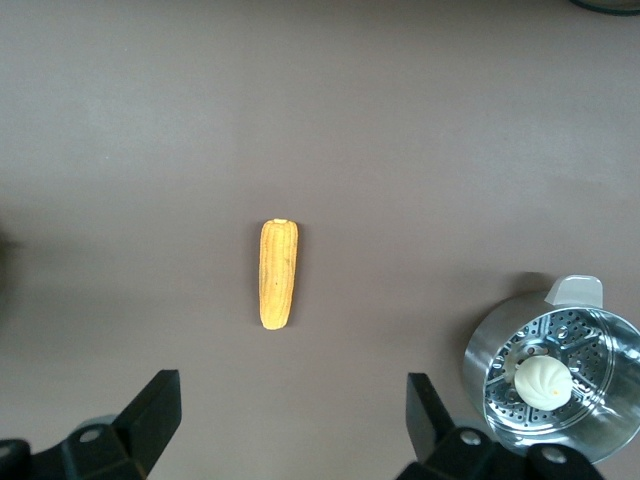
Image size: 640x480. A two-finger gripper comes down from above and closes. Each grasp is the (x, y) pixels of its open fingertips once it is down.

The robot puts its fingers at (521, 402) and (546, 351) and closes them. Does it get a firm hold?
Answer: Yes

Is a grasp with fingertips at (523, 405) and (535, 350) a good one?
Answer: Yes

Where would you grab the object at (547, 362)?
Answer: [[518, 400], [561, 358]]

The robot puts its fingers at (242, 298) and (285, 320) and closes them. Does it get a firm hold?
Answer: No

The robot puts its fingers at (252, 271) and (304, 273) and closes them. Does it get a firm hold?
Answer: Yes

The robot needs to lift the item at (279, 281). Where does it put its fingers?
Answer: [[254, 271], [301, 273]]

